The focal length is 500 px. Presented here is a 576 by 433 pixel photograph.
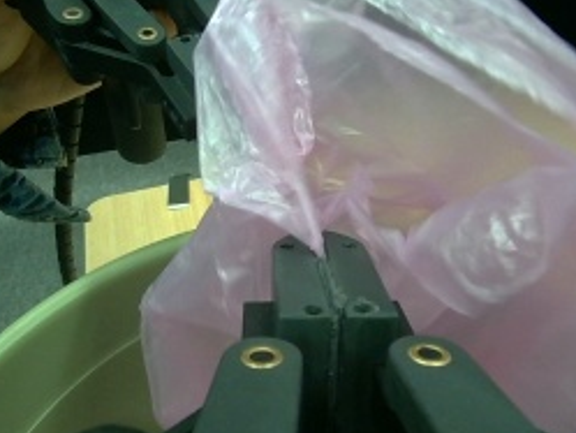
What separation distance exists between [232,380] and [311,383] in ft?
0.065

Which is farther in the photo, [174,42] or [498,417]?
[174,42]

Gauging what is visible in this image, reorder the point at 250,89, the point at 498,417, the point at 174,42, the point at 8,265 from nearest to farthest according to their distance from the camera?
the point at 498,417 < the point at 250,89 < the point at 174,42 < the point at 8,265

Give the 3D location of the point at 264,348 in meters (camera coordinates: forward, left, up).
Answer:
(0.071, 0.003, -0.019)

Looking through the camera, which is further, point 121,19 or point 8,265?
point 8,265

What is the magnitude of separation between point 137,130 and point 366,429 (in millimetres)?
218

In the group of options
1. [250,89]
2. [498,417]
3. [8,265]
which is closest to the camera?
[498,417]

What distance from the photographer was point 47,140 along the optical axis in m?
0.314

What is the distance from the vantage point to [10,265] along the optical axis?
1323mm

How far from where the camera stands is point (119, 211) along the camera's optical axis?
484 millimetres

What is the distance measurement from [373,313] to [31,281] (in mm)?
1392

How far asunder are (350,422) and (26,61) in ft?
0.791

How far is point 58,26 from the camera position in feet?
0.518

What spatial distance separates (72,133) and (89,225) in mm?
166

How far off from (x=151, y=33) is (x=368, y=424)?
5.16 inches

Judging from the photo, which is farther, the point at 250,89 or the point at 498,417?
the point at 250,89

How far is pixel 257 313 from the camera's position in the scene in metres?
0.087

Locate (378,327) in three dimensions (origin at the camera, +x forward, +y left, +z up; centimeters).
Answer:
(7.8, -1.4, -1.7)

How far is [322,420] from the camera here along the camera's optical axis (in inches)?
3.16

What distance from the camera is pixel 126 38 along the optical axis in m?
0.154

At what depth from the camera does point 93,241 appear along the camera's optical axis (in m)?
0.452

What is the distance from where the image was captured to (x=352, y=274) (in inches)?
3.55

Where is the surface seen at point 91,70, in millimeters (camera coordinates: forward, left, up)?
(163, 64, 48)
